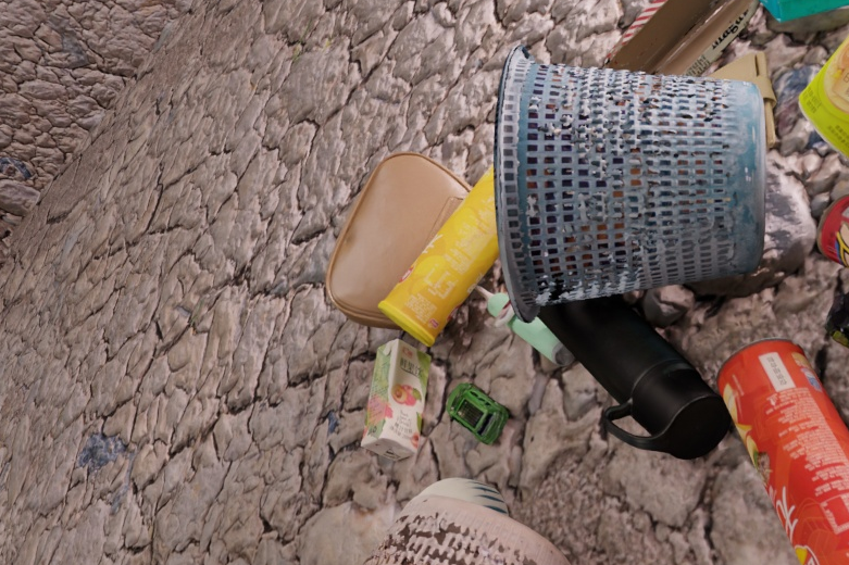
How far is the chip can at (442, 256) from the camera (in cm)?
106.3
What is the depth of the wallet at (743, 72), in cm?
91.1
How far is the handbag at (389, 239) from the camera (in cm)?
114.6
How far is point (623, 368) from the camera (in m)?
0.814
